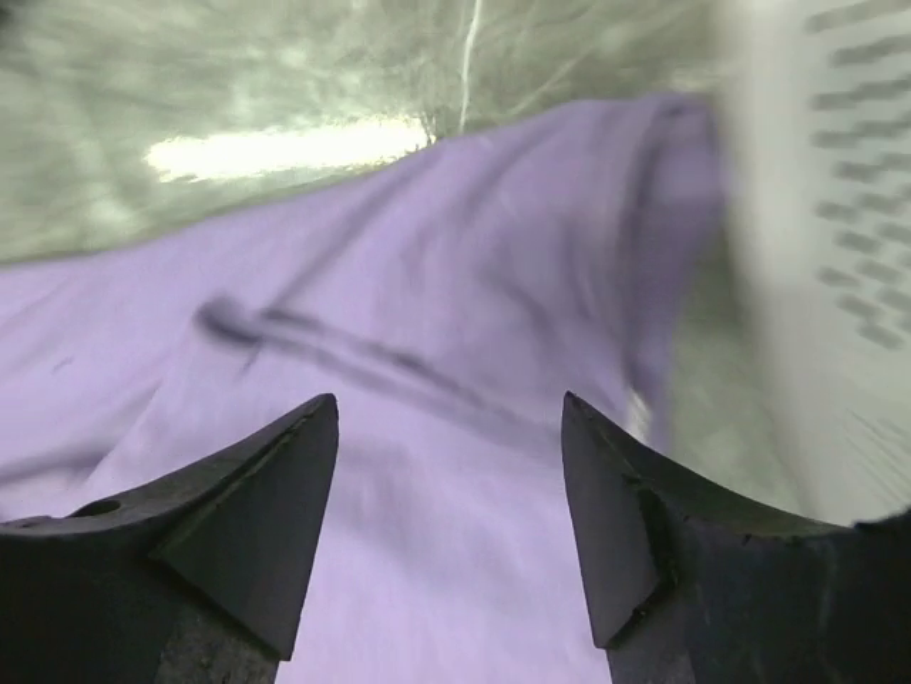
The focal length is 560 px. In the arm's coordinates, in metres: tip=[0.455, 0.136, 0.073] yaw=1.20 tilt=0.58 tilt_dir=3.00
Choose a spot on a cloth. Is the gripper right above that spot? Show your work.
Cloth: at (504, 271)
Spot straight below the gripper: (478, 340)
Offset right in the image ≈ 0.010 m
Offset up in the image ≈ 0.025 m
Image right, in the arm's axes = (cos(yaw), sin(yaw)) = (cos(1.20), sin(1.20)) = (0.362, 0.932)
Image up, in the arm's axes = (-sin(yaw), cos(yaw)) = (-0.932, 0.362)
Move = offset right × image right + offset up × image up = 0.010 × (0.362, 0.932) + 0.025 × (-0.932, 0.362) = (-0.020, 0.018) m
Goal = tip + move = (0.455, 0.136) + (-0.020, 0.018) = (0.435, 0.154) m
Distance to move = √((-0.020)² + 0.018²) = 0.027 m
Lined up (within 0.02 m)? 0.027 ≥ 0.02, so no
